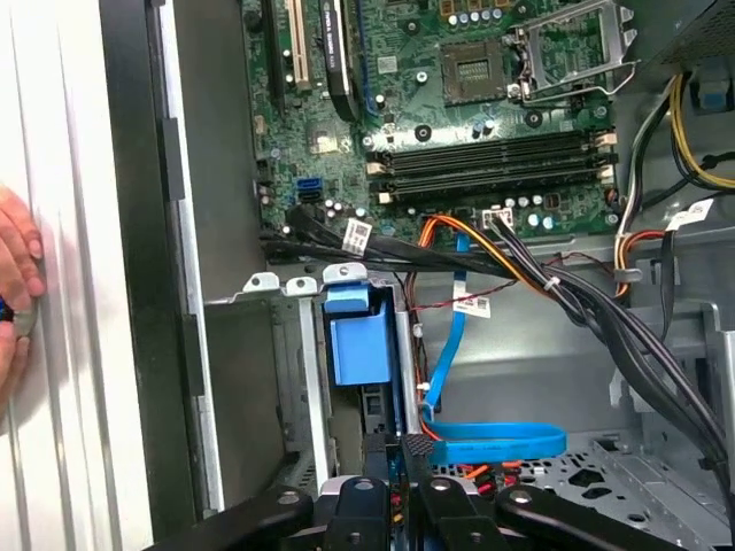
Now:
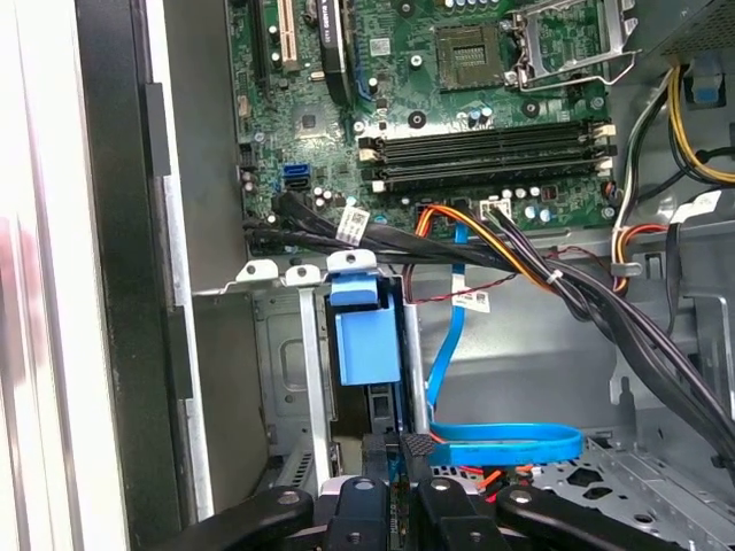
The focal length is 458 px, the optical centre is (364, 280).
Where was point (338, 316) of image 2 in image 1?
[332, 322]
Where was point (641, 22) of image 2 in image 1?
[640, 33]
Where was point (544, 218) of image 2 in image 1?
[548, 226]
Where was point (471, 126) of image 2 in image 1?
[475, 138]
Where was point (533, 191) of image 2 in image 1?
[536, 199]
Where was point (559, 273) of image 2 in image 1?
[556, 280]
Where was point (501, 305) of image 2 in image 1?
[505, 310]
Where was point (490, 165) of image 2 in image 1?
[494, 175]
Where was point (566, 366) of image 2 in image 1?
[573, 370]
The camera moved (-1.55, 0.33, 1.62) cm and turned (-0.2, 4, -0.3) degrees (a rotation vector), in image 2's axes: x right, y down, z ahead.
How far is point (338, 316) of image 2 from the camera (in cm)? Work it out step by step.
Match in image 1: (332, 322)
Lens distortion: small
Corrected for the turn = (332, 322) rotated by (0.2, -4, 0.3) degrees = (299, 320)
Disparity in x = 299 − 338 = -39 px
Pixels from centre = 299 − 364 = -65 px
Depth = (focal length × move right − pixels from centre × move ahead) / disparity = (458 × (-1.55) − (-65) × 1.62) / (-39) = (-709.9 − (-105.3)) / (-39) = -604.6 / (-39) = 15.5 cm
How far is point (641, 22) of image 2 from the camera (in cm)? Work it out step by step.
Match in image 1: (640, 33)
Lens distortion: small
Corrected for the turn = (640, 33) rotated by (0.2, -4, 0.3) degrees = (600, 42)
Disparity in x = 600 − 641 = -41 px
Pixels from centre = 600 − 364 = 236 px
Depth = (focal length × move right − pixels from centre × move ahead) / disparity = (458 × (-1.55) − 236 × 1.62) / (-41) = (-709.9 − 382.32) / (-41) = -1092.22 / (-41) = 26.6 cm
